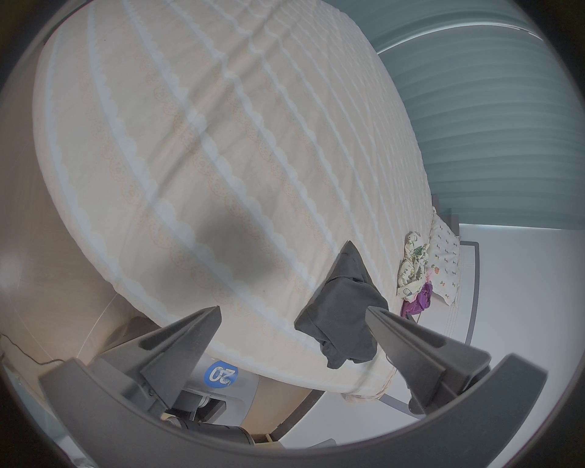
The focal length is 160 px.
the depth at point (x=383, y=335), in m? Just the number. 0.070
If I'm looking through this camera, how far away is point (x=263, y=212), in m? Just the number. 0.190
Please report the distance between the lens and point (x=366, y=112). Answer in m. Just the number. 0.353
Which sits in front relative to the camera, point (x=179, y=217) or point (x=335, y=190)? point (x=179, y=217)
Length of the straight line joining point (x=366, y=112) and point (x=263, y=212), in m? Just the number. 0.435
Along the viewing direction, how far away is point (x=228, y=212), in m? Just the number. 0.163
